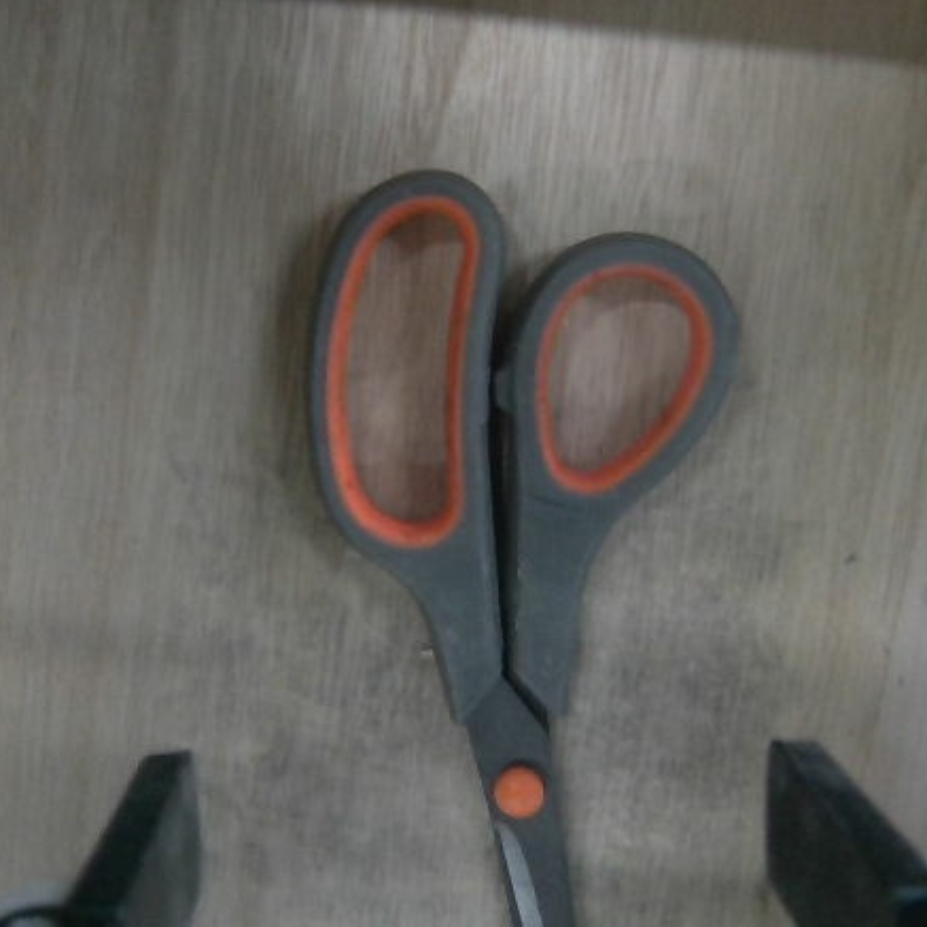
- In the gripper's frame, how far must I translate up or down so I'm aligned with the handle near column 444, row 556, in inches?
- Up 1.2 inches
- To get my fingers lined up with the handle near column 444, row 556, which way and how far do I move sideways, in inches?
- Left 0.2 inches
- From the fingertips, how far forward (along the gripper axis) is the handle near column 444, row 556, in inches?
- 1.1 inches
